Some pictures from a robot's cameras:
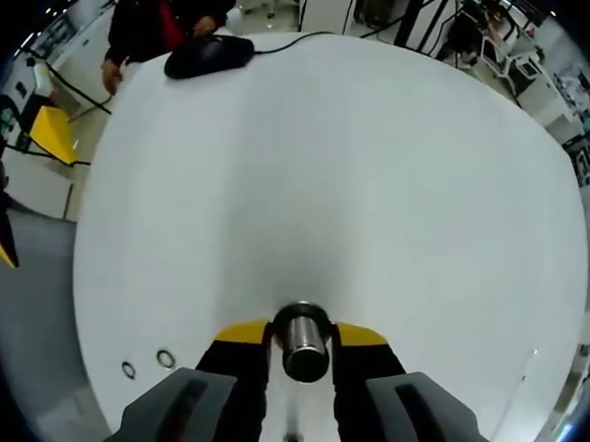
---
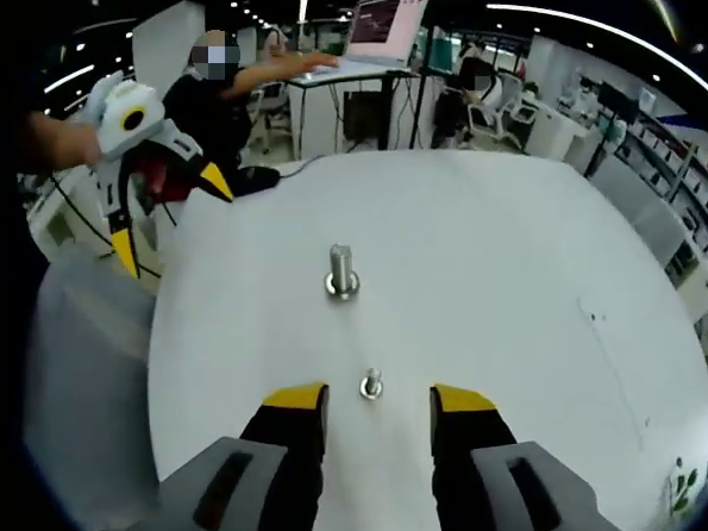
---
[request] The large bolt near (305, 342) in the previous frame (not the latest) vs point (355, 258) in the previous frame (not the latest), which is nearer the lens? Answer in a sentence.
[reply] Of the two, the large bolt near (305, 342) in the previous frame (not the latest) and point (355, 258) in the previous frame (not the latest), the one nearest the camera is the large bolt near (305, 342) in the previous frame (not the latest).
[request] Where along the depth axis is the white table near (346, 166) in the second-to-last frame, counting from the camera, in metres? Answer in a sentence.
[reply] The estimated depth of the white table near (346, 166) in the second-to-last frame from the camera is 0.159 m.
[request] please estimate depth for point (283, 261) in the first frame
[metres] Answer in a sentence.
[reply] In camera coordinates, point (283, 261) in the first frame has a depth of 0.143 m.
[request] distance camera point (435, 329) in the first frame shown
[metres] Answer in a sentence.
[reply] Point (435, 329) in the first frame shown has a depth from the camera of 0.130 m.
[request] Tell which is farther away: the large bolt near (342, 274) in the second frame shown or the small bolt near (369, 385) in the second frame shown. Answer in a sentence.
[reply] Out of the large bolt near (342, 274) in the second frame shown and the small bolt near (369, 385) in the second frame shown, the one further from the camera is the large bolt.
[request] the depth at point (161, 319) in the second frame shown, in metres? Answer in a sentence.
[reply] Seen from the camera, point (161, 319) in the second frame shown lies at a depth of 0.247 m.
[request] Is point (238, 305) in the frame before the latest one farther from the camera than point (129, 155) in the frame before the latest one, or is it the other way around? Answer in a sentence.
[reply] From the camera's viewpoint, the farther of point (238, 305) in the frame before the latest one and point (129, 155) in the frame before the latest one is point (129, 155) in the frame before the latest one.
